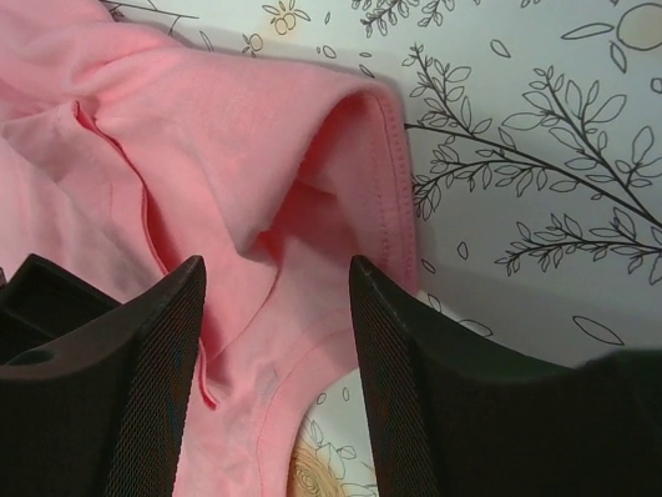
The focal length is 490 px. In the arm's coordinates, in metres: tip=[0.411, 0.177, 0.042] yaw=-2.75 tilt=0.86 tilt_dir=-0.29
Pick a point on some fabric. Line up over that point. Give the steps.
Fabric: pixel (110, 150)
Where the gripper would land: (318, 244)
Offset right in the picture ~ -0.118 m
Offset up in the picture ~ 0.012 m
Picture right, in the arm's axes = (cos(yaw), sin(yaw)) = (cos(-2.75), sin(-2.75)) = (-0.924, -0.382)
Picture up, in the arm's axes = (-sin(yaw), cos(yaw)) = (0.382, -0.924)
Move = offset right * picture right + offset up * picture up = -0.118 * (-0.924, -0.382) + 0.012 * (0.382, -0.924) = (0.114, 0.034) m
Target = tip + move = (0.411, 0.177) + (0.114, 0.034) = (0.525, 0.211) m
Length of the move = sqrt(0.114**2 + 0.034**2) = 0.119 m
Already lined up (within 0.02 m)? 0.119 >= 0.02, so no
